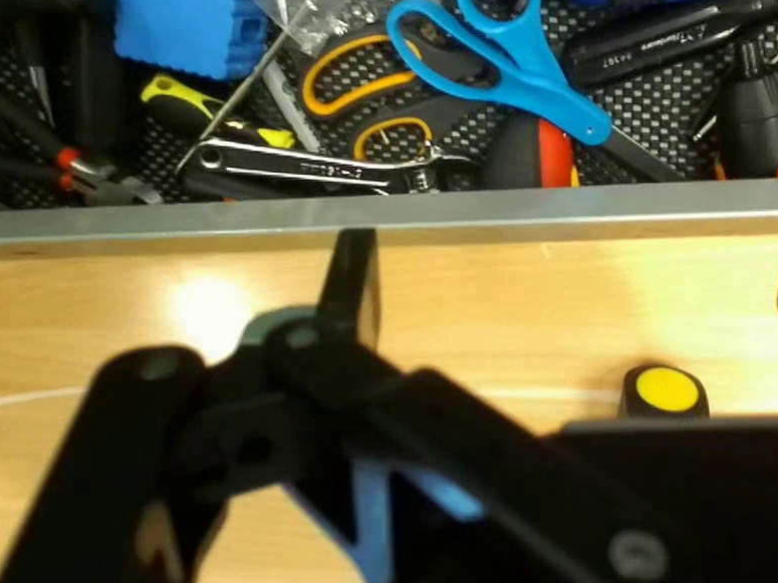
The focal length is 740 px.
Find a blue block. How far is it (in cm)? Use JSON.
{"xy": [192, 22], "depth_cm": 38.1}
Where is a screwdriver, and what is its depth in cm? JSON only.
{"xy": [652, 37], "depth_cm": 38.3}
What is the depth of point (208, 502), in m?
0.110
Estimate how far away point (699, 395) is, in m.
0.289
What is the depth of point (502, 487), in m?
0.075
